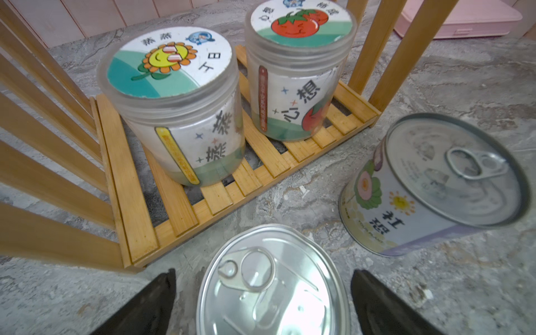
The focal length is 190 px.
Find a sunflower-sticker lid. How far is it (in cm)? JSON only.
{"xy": [172, 59], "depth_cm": 11.2}
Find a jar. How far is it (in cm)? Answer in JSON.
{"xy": [168, 76], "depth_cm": 10.4}
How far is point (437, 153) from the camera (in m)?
0.11
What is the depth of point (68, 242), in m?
0.10
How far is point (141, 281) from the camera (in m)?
0.15
